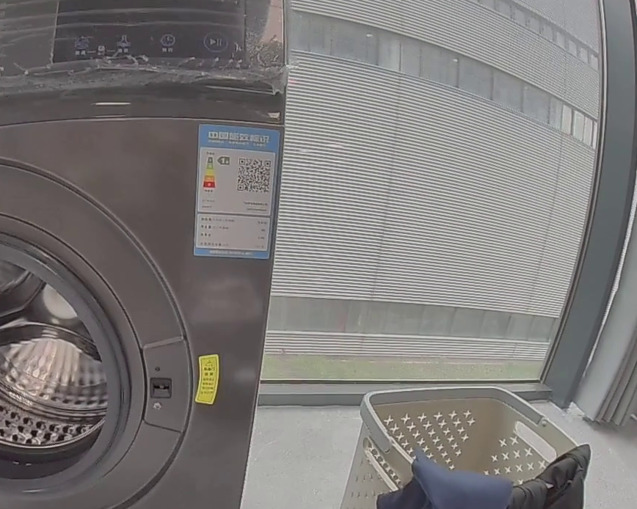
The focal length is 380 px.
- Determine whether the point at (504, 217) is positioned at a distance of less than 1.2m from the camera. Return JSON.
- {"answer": false}
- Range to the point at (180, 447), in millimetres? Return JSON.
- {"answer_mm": 348}
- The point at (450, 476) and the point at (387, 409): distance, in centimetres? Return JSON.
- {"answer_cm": 23.9}
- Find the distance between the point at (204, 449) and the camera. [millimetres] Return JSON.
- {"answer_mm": 356}
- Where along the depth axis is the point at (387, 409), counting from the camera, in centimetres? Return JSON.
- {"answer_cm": 67.0}
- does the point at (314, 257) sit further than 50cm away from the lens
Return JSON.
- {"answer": true}
